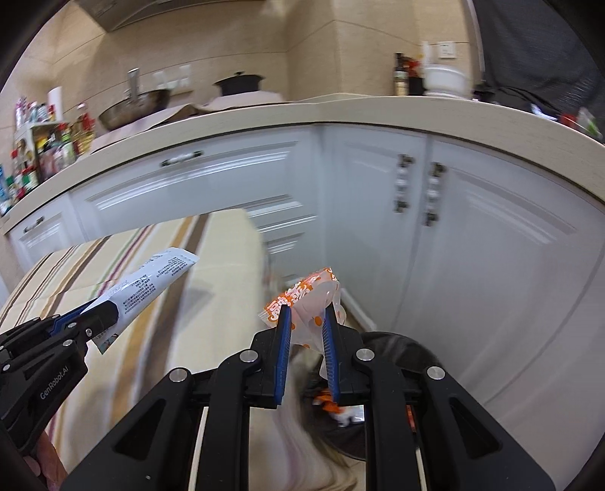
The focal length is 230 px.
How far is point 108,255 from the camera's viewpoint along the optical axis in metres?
0.34

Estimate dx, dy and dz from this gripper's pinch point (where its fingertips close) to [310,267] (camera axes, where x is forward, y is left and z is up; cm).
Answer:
(78.4, -1.8, -1.8)

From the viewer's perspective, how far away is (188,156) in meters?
0.51

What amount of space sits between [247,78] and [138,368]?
92.1 cm

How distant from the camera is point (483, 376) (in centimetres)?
31.7

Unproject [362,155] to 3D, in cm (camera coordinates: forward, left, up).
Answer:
(52.4, -14.0, 24.2)

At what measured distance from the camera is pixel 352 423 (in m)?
0.35

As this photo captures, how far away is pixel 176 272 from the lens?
0.18 m

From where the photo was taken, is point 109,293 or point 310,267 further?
point 310,267

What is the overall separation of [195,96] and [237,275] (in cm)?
106.7

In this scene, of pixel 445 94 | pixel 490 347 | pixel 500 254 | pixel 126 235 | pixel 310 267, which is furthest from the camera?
pixel 310 267

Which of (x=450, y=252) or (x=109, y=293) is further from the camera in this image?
(x=450, y=252)

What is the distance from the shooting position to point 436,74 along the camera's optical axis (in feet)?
1.69

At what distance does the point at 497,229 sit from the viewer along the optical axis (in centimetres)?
26.5

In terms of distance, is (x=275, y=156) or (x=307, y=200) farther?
(x=307, y=200)

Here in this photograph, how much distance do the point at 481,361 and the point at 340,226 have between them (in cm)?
56.6

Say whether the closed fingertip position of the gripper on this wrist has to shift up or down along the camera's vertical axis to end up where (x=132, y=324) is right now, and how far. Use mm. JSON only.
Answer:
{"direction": "down", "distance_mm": 44}

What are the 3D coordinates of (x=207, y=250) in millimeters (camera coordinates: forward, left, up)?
(331, 149, 6)

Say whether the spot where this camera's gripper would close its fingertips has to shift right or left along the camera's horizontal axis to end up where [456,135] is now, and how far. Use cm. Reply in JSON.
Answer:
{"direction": "right", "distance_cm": 22.1}

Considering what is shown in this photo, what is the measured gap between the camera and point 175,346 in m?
0.18

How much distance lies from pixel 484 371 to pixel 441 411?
459mm

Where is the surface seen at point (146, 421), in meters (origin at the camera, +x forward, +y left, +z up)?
(0.041, 0.046, -0.048)

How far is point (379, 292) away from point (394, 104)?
0.49 m

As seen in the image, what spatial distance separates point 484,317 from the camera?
1.028ft

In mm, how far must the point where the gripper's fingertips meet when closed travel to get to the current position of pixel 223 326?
117

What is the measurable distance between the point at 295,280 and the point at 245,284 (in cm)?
66.0

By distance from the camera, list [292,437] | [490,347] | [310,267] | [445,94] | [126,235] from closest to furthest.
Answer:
[292,437]
[490,347]
[126,235]
[445,94]
[310,267]
